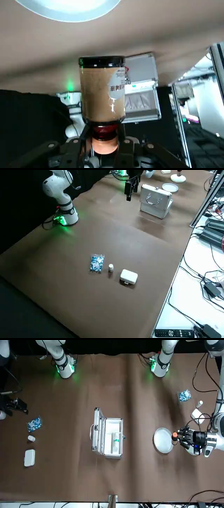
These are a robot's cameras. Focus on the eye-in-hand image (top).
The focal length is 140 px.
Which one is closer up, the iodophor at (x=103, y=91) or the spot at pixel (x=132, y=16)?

The iodophor at (x=103, y=91).

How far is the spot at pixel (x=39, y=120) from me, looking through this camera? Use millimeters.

1078 millimeters.

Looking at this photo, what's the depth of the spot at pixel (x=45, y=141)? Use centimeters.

110.6 centimeters.

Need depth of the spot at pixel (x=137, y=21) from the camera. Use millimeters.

339 millimeters.

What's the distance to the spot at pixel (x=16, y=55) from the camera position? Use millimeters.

429 millimeters.

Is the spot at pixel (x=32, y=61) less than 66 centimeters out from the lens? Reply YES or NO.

YES.

